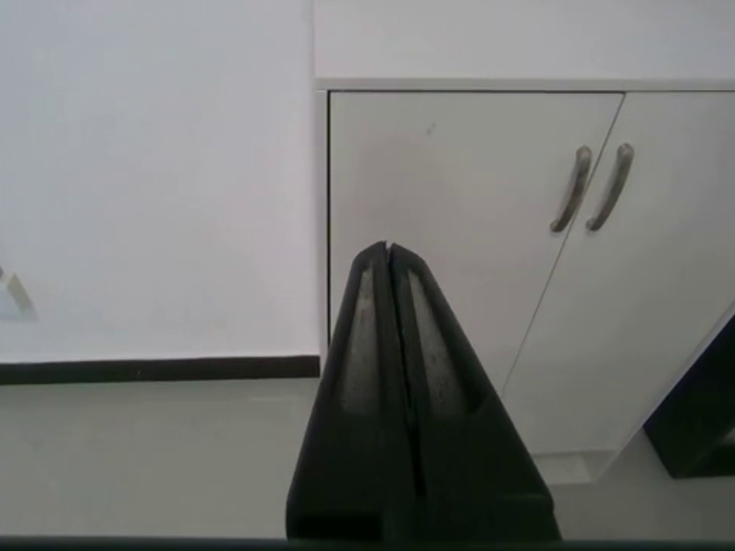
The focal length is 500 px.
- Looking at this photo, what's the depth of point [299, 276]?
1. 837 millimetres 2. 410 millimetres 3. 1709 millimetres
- 1
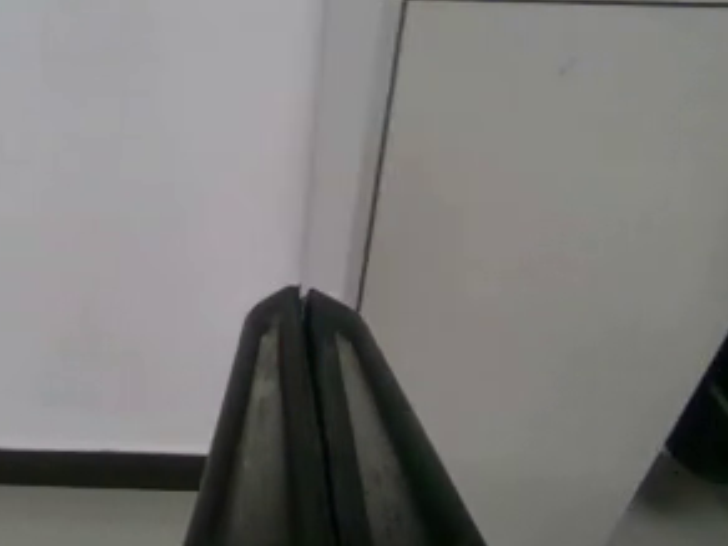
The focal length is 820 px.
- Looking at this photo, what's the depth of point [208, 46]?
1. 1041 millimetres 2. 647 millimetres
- 2
